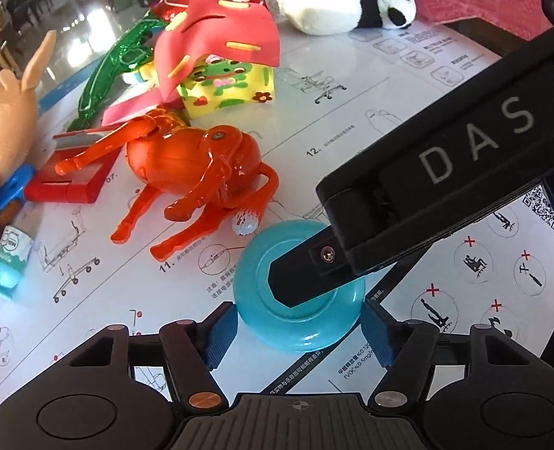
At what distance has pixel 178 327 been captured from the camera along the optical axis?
99 millimetres

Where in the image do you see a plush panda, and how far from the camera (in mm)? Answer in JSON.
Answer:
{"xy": [340, 4], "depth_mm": 280}

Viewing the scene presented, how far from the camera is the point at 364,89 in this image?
0.879ft

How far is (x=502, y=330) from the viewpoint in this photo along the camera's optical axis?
15.0 centimetres

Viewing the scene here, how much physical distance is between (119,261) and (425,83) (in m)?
0.316

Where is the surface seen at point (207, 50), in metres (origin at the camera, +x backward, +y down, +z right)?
(-0.171, -0.107, -0.044)

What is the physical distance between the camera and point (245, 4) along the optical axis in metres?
0.193

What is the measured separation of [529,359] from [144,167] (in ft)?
0.706

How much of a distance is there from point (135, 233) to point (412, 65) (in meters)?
0.313

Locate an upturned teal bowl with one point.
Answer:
(285, 309)

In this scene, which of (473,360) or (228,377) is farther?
(228,377)

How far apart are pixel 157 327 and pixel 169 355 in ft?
0.368

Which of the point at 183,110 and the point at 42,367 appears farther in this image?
the point at 183,110

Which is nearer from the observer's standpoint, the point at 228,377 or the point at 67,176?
the point at 228,377

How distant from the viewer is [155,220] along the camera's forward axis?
0.217 m

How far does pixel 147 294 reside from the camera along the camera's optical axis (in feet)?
0.619

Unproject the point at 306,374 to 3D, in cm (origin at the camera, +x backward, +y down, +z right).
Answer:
(-15.6, 8.0, 1.5)

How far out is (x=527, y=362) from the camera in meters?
0.059

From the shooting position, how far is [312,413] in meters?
0.053
